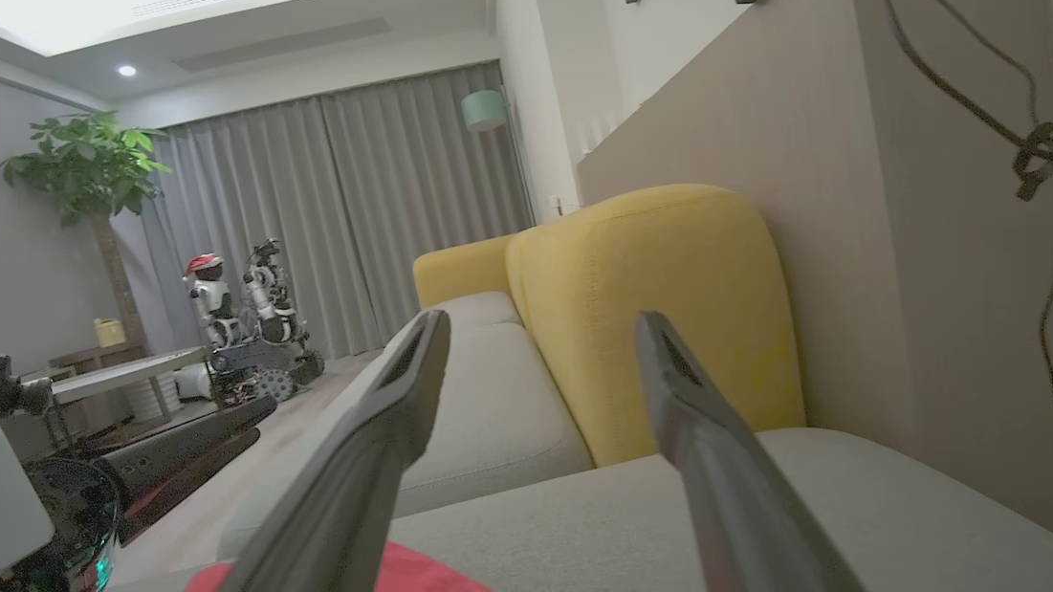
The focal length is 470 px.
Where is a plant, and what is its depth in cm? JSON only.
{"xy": [88, 169], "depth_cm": 269.0}
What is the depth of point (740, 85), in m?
0.688
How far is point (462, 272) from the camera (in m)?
2.943
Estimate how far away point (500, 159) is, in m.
3.764
